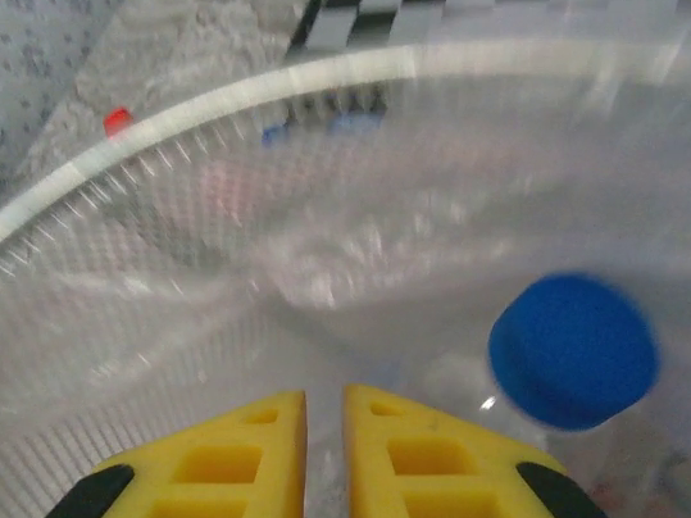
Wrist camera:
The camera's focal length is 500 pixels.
depth at the blue cap at column 572, row 351 - 0.102 meters
breadth of the blue cap at column 572, row 351 - 0.033 meters
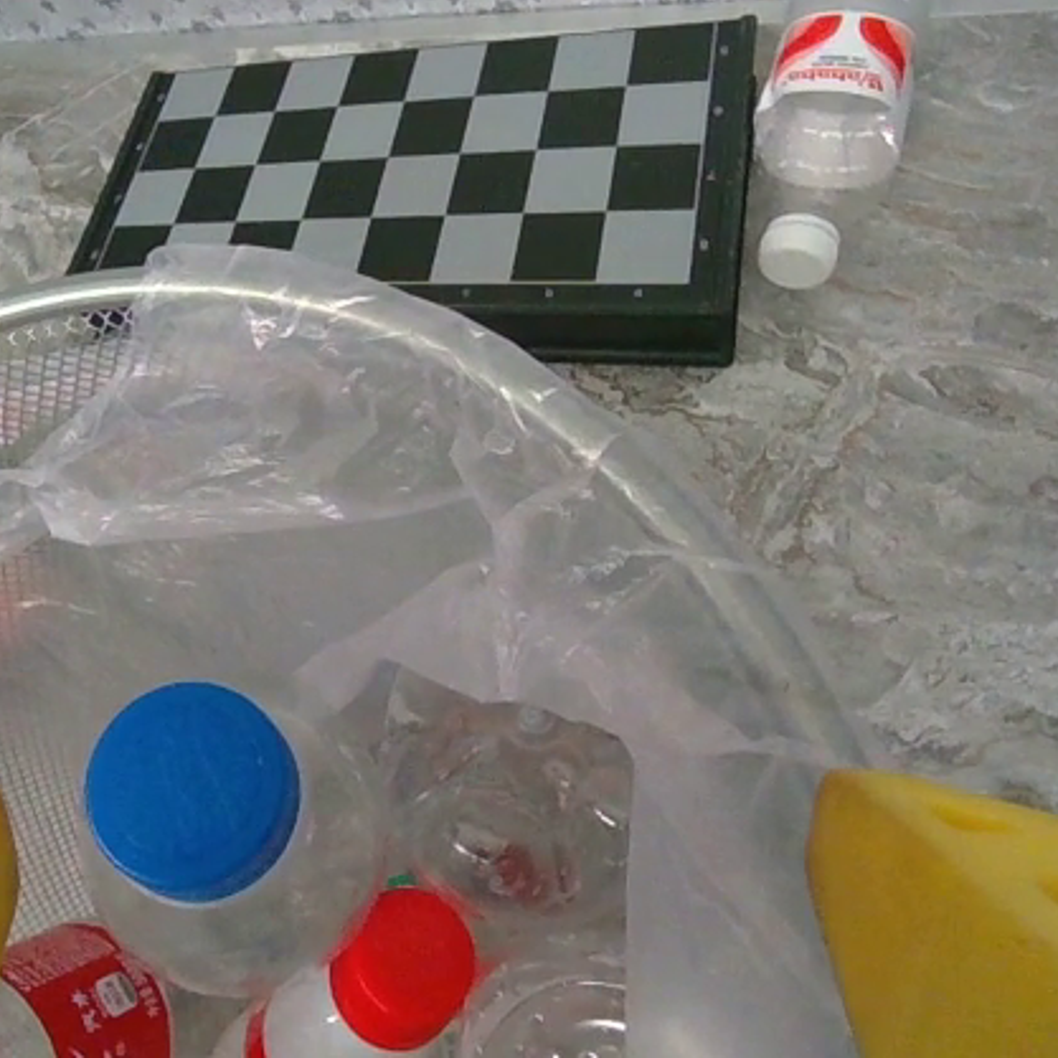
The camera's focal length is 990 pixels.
depth at the white cap at column 803, row 249 - 0.416 meters
breadth of the white cap at column 803, row 249 - 0.032 meters
